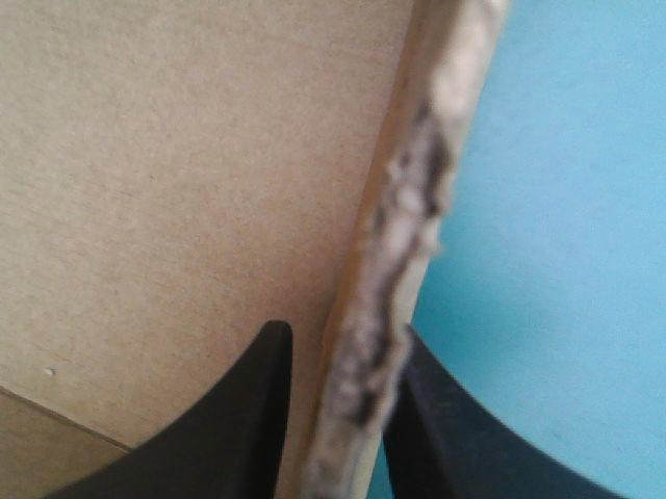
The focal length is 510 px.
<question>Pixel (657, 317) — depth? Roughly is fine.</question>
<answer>16 centimetres</answer>
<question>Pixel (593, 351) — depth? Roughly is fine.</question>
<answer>16 centimetres</answer>
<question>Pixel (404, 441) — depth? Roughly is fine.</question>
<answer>10 centimetres</answer>
